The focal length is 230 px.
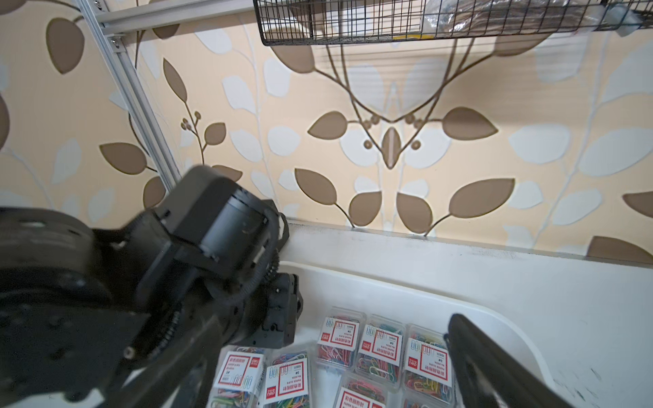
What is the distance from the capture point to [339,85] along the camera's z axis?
0.411 metres

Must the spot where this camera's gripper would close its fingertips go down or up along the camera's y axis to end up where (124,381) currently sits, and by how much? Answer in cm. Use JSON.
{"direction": "down", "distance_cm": 4.6}

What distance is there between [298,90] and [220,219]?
0.360m

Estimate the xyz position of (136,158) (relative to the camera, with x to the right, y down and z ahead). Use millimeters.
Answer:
(-504, -99, 589)

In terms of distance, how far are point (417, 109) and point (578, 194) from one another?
0.296m

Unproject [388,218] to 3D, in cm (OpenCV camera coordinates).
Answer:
(12.6, 3.9, 51.0)

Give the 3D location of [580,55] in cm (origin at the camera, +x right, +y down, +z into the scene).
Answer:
(33.0, -18.0, 30.3)

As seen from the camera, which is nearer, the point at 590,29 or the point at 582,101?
the point at 590,29

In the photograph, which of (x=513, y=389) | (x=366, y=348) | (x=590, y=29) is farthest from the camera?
(x=366, y=348)

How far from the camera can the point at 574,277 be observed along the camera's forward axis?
1.199ft

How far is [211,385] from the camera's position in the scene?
0.299ft

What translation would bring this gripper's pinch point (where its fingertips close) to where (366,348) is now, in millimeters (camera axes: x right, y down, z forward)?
(42, 120, 186)

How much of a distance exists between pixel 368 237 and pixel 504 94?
0.320 m

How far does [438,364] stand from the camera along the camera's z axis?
0.260 meters

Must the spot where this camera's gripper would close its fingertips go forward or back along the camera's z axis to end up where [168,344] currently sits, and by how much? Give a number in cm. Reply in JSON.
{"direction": "forward", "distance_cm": 4.0}

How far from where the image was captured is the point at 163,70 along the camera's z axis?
1.669 feet

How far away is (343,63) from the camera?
392mm

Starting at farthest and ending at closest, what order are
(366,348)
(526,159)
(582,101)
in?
(526,159), (582,101), (366,348)

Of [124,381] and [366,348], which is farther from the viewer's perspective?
[366,348]

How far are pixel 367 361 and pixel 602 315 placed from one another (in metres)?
0.336

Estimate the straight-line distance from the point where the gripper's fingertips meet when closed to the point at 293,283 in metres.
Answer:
0.115

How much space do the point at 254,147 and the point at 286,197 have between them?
132 millimetres

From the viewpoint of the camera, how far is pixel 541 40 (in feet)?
1.007

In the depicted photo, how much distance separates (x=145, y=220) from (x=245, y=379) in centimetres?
22.1

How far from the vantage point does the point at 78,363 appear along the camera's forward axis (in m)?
0.109

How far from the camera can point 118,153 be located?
55.1cm

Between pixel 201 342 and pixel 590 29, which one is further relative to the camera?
pixel 590 29
